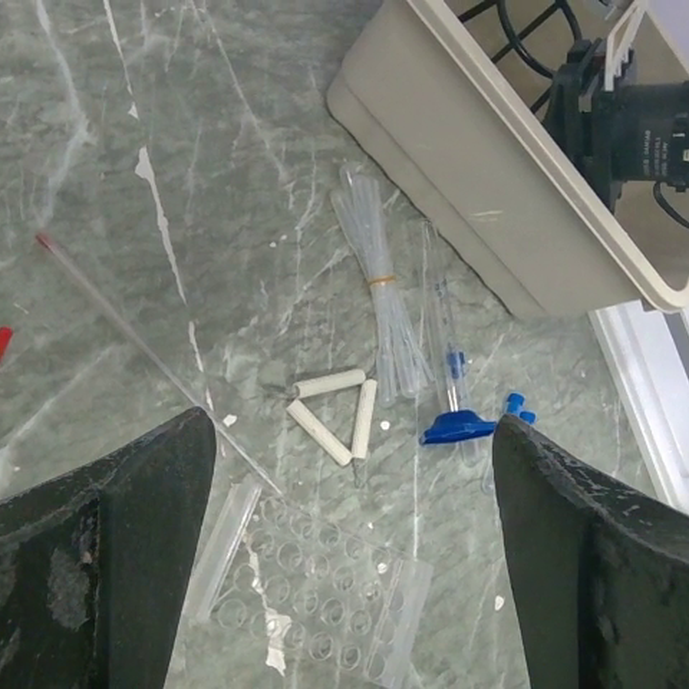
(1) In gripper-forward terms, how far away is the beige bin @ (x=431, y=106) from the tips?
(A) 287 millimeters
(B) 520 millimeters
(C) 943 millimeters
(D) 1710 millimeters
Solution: A
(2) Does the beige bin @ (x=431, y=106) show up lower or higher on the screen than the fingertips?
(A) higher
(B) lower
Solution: A
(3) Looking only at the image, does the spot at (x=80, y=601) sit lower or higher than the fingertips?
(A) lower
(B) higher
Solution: A
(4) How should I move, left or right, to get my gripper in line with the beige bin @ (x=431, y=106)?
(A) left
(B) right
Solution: B
